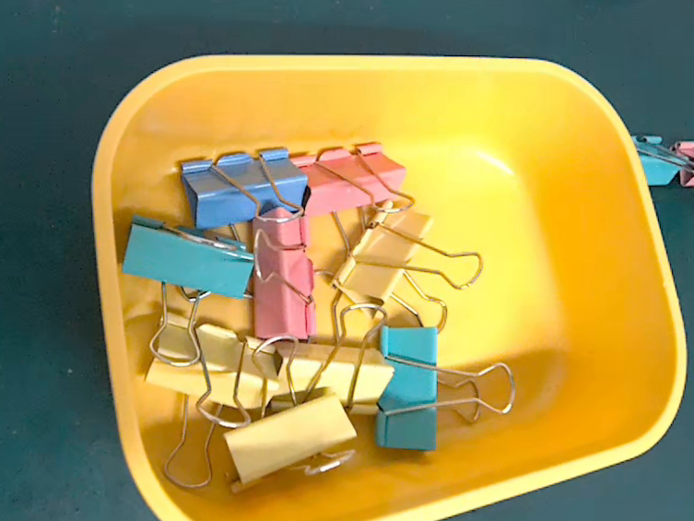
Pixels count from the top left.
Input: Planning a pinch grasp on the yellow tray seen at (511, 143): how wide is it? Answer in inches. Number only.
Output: 6.3
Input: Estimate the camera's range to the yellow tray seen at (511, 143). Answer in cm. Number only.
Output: 31.7
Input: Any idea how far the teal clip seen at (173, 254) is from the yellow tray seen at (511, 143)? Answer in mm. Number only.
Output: 184
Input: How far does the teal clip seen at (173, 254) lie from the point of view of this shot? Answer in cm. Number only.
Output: 24.1
